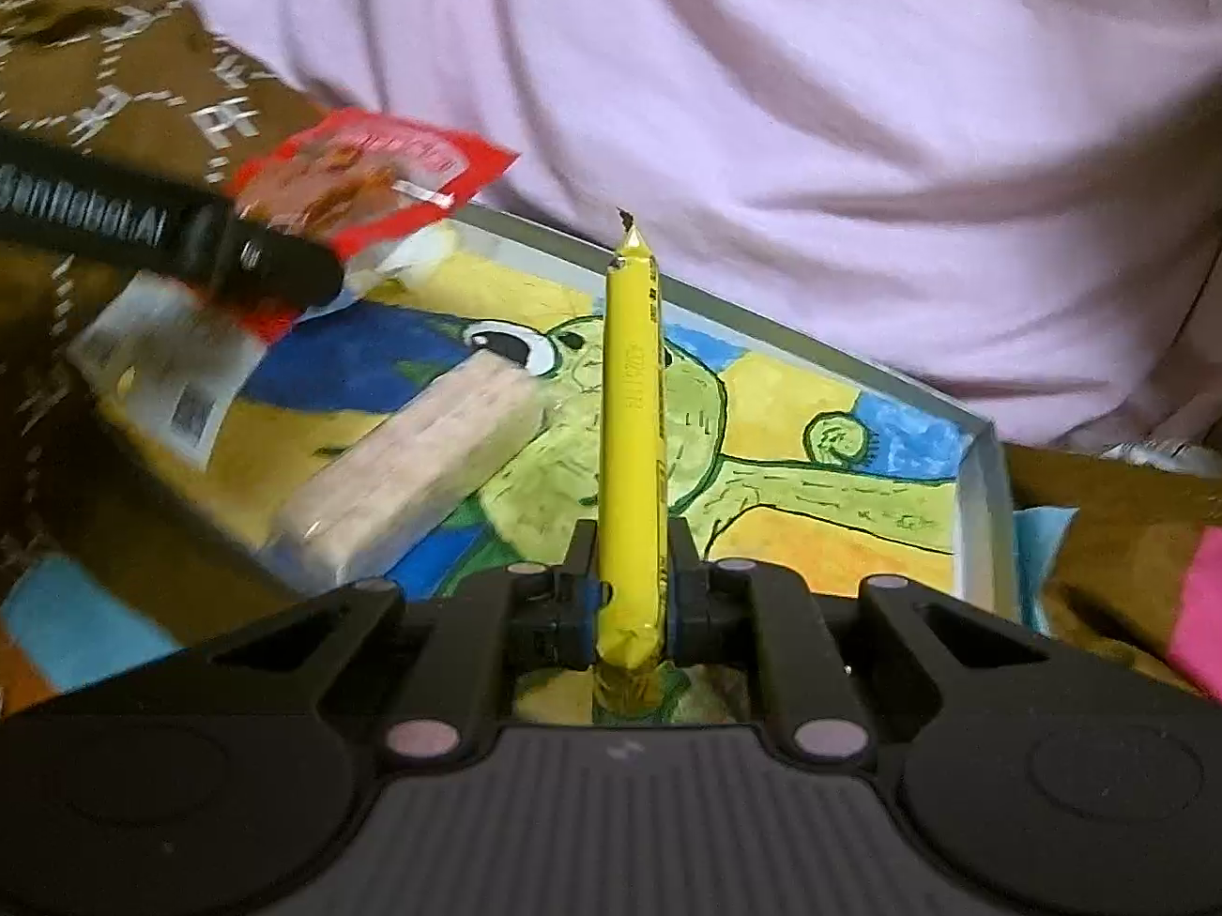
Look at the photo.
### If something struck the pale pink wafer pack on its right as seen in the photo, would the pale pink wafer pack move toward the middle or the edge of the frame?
the edge

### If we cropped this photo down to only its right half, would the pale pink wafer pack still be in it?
no

